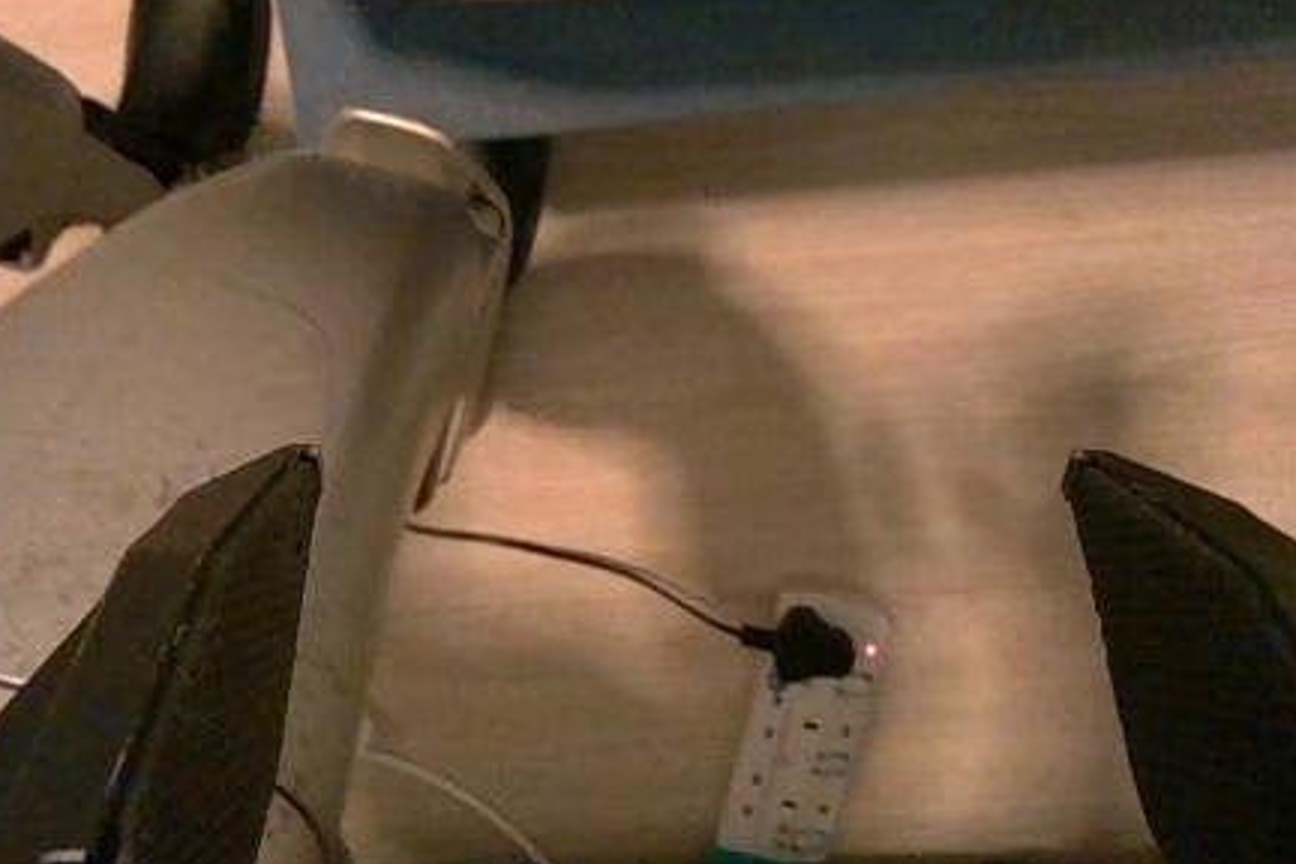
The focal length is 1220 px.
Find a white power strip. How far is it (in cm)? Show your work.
Position in the image: (808, 727)
Endpoints: (751, 716), (858, 744)
Size in pixels = sqrt((858 - 751)**2 + (744 - 716)**2) = 111 px
Actual size ~ 6.3 cm
Distance = focal length * actual size / size in pixels = 1220 * 6.3 / 111 = 69.2 cm
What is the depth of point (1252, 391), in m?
0.63
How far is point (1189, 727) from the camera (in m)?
0.09
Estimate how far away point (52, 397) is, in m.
0.16
